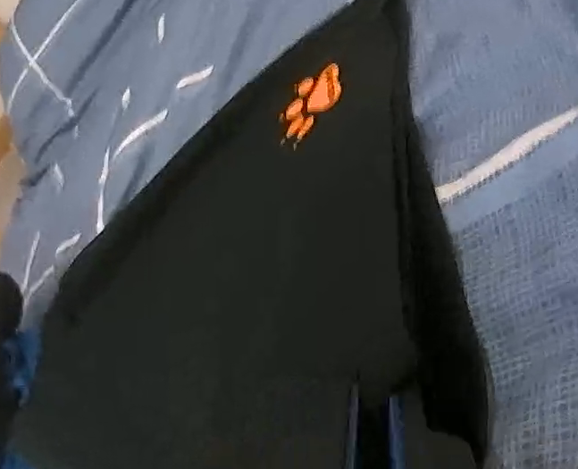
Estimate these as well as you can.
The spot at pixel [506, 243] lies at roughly 11.7 cm from the camera.
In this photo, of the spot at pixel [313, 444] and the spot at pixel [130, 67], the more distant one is the spot at pixel [130, 67].
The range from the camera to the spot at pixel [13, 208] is 107.1 cm.
